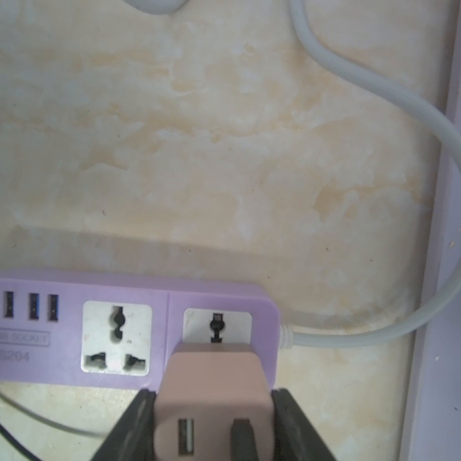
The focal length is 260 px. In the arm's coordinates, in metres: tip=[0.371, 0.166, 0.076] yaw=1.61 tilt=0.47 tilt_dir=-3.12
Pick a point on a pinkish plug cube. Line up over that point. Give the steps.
Pinkish plug cube: at (213, 383)
Where the gripper would land: (214, 384)
Error right in the picture ≈ 0.000 m
Error up in the picture ≈ 0.003 m
Picture right, in the arm's axes = (cos(yaw), sin(yaw)) = (cos(1.61), sin(1.61)) = (-0.039, 0.999)
Picture up, in the arm's axes = (-sin(yaw), cos(yaw)) = (-0.999, -0.039)
Move = error right × picture right + error up × picture up = 0.000 × (-0.039, 0.999) + 0.003 × (-0.999, -0.039) = (-0.003, 0.000) m
New position = tip + move = (0.371, 0.166) + (-0.003, 0.000) = (0.368, 0.166) m
Length of the move = √((-0.003)² + 0.000²) = 0.003 m
Lined up already (within 0.02 m)? 0.003 < 0.02, so yes
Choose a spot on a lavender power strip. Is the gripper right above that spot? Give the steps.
Lavender power strip: at (27, 359)
Where the gripper would land: (214, 384)
Error right in the picture ≈ -0.090 m
Error up in the picture ≈ -0.005 m (as if seen from straight overhead; perspective puts the point's pixel above the landing spot)
Picture right, in the arm's axes = (cos(yaw), sin(yaw)) = (cos(1.61), sin(1.61)) = (-0.039, 0.999)
Picture up, in the arm's axes = (-sin(yaw), cos(yaw)) = (-0.999, -0.039)
Move = error right × picture right + error up × picture up = -0.090 × (-0.039, 0.999) + (-0.005) × (-0.999, -0.039) = (0.009, -0.090) m
New position = tip + move = (0.371, 0.166) + (0.009, -0.090) = (0.380, 0.076) m
Length of the move = √(0.009² + (-0.090)²) = 0.090 m
Lined up (within 0.02 m)? 0.090 ≥ 0.02, so no
